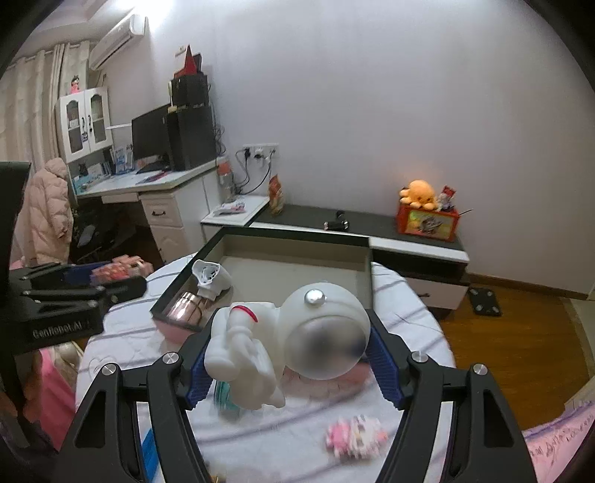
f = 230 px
Need to know if the spot at column 309, row 300 is further from the camera than the spot at column 458, row 205. Return a boolean.
Answer: False
What distance is the spot at column 454, row 154 from the camera at?
Answer: 95.5 cm.
What's the depth to the spot at column 214, row 171?
Answer: 129.2 cm.
